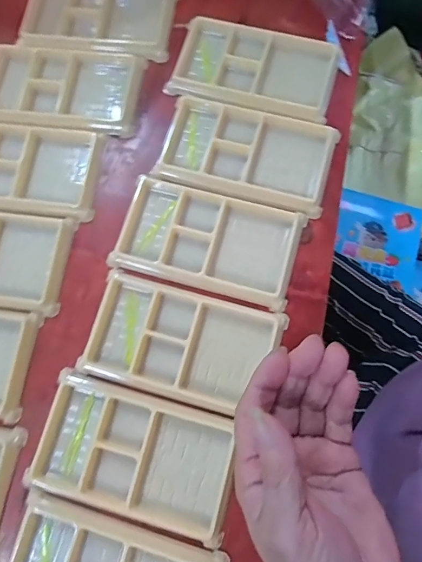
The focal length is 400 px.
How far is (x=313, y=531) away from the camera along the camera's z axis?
188 millimetres

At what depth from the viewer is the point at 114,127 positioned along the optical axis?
13.41 inches

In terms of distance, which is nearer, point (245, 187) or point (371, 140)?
point (245, 187)

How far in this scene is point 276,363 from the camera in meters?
0.223

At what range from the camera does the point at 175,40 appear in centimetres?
38.1

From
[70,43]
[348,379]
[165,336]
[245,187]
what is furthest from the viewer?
[70,43]

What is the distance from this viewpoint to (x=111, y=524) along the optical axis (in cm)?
26.1

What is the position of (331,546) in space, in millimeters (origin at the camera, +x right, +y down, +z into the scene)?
(56, 123, 188)

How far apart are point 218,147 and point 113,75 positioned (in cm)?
12.7

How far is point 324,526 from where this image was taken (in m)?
0.195

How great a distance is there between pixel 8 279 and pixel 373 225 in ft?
1.698

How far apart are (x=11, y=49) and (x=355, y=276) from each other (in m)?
0.440

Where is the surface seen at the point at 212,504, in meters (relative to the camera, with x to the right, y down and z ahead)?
(0.001, 0.149, 0.268)

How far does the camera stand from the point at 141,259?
1.007ft

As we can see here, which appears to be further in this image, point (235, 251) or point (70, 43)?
point (70, 43)

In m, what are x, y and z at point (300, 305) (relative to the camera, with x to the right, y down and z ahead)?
(0.067, 0.018, 0.305)

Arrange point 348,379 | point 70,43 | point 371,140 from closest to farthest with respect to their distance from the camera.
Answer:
point 348,379 → point 70,43 → point 371,140

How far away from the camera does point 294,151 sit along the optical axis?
1.107 ft

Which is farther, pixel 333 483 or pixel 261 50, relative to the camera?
pixel 261 50

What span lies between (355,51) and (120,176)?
23.5cm

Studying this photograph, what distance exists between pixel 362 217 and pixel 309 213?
342mm

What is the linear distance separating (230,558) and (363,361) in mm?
281

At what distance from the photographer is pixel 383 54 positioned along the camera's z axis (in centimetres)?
84.9
